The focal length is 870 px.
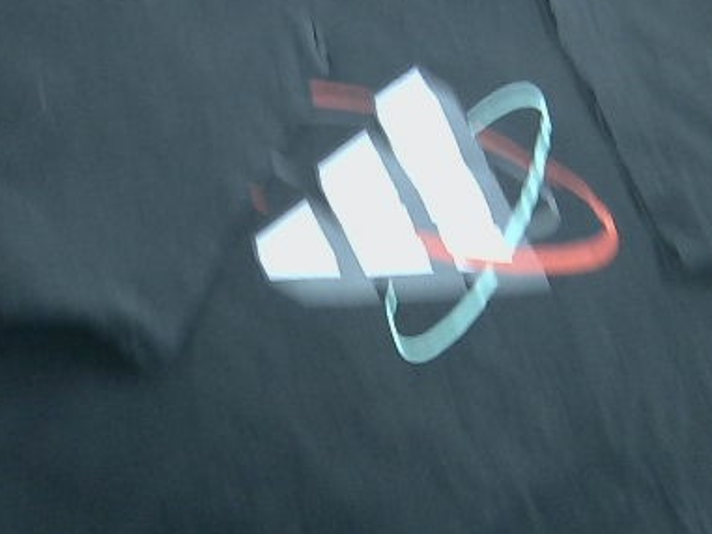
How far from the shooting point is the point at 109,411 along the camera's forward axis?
14.44 inches

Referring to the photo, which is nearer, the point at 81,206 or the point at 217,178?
the point at 81,206

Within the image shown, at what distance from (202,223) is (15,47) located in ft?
0.365

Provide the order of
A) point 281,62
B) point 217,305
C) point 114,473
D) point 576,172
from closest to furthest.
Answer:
point 114,473
point 217,305
point 281,62
point 576,172

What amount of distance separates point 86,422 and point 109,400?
13mm

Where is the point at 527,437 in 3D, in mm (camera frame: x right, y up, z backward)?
(90, -90, -463)

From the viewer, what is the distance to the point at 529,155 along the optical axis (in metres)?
0.494

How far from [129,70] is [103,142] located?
37 mm

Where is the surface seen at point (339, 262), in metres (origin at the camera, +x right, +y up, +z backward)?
(-0.008, 0.002, -0.429)

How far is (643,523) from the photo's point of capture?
48.8cm

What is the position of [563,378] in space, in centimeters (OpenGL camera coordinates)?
(11.2, -6.0, -48.1)

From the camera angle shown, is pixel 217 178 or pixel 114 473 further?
pixel 217 178

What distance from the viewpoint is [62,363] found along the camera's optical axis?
361 mm

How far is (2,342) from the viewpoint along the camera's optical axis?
0.351m

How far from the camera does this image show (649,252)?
522mm

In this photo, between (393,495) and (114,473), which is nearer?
(114,473)

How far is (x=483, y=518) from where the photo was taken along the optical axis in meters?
0.439

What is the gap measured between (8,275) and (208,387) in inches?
3.92

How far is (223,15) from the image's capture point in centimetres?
41.3

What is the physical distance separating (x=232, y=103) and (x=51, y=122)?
85mm

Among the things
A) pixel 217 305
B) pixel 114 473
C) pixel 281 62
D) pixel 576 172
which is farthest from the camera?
pixel 576 172

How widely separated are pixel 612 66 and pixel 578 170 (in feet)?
0.235

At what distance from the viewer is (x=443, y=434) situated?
1.442 feet
